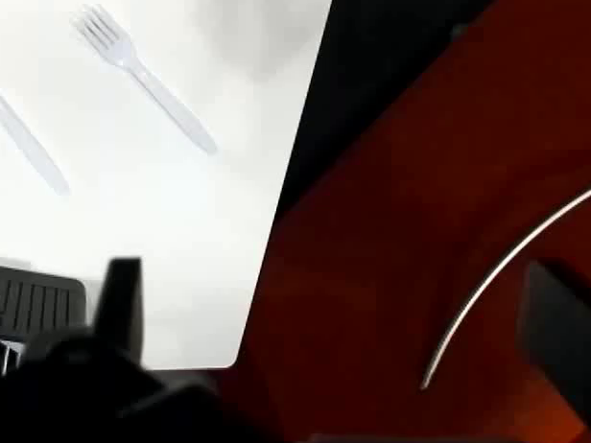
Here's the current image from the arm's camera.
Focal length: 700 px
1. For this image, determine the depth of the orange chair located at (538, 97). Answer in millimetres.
Roughly 966 millimetres
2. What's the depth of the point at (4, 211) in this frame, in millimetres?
Roughly 581 millimetres
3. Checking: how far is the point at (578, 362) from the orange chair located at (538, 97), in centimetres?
Roughly 88.0 centimetres
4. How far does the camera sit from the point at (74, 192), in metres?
Roughly 0.594 metres
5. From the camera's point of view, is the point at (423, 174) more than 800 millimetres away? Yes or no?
Yes
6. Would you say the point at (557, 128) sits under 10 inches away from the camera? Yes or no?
No
